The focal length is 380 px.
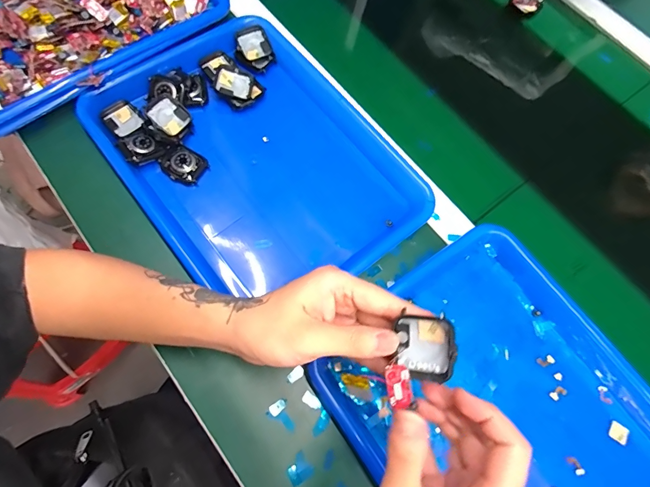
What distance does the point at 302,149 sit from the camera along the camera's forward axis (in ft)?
1.398

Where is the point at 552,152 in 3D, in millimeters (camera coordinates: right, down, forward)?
(753, -302, 1315)

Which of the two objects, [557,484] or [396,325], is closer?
[396,325]

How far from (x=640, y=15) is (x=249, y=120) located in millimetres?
774

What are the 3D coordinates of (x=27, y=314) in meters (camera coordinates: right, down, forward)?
(-0.244, 0.058, 0.290)

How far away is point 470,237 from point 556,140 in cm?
111.9

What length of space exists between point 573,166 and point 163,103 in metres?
1.335

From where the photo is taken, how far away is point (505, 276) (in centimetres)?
39.9

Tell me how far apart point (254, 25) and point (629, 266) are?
5.655ft

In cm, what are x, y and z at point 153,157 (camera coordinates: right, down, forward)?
(-18.2, -9.1, 38.4)

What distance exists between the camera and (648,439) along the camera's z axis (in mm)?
369

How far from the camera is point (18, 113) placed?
0.351 meters

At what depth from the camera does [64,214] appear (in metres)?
0.680

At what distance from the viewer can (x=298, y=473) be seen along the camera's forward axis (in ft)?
1.054

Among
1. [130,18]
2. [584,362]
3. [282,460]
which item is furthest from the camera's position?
[130,18]

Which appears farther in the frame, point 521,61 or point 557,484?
point 521,61

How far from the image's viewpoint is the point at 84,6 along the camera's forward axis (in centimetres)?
41.2

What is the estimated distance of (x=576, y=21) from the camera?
0.627m

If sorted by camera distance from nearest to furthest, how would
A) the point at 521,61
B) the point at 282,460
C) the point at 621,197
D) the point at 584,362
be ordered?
the point at 282,460 → the point at 584,362 → the point at 521,61 → the point at 621,197

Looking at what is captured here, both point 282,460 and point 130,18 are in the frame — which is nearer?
point 282,460

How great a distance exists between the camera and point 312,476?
32.3 cm

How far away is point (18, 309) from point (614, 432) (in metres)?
0.532

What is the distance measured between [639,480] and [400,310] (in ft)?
0.997
